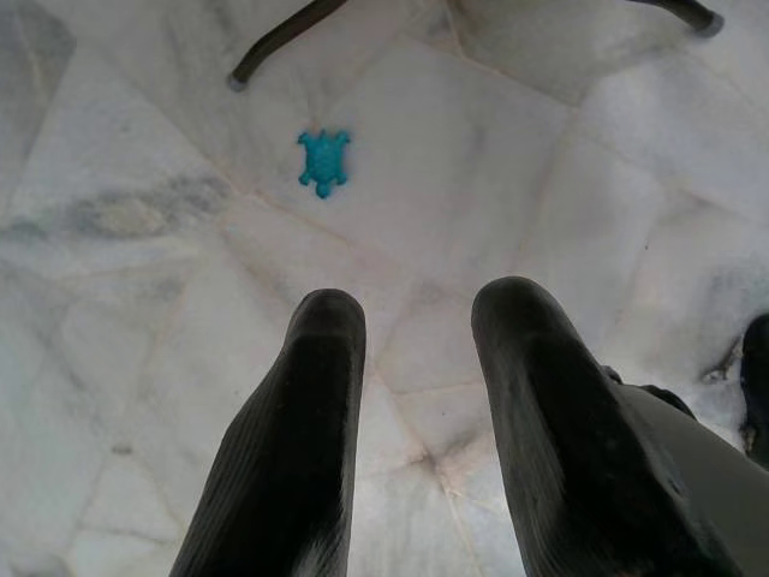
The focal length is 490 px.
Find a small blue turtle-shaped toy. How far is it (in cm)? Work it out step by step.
Position in the image: (325, 168)
Opposite edges: (321, 197), (325, 130)
Size in pixels = sqrt((325 - 321)^2 + (197 - 130)^2) = 67 px
Real size ≈ 9.3 cm
Distance = focal length * real size / size in pixels = 490 * 9.3 / 67 = 68.0 cm
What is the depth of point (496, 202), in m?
0.648
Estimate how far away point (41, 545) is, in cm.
75.3
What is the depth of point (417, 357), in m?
0.665
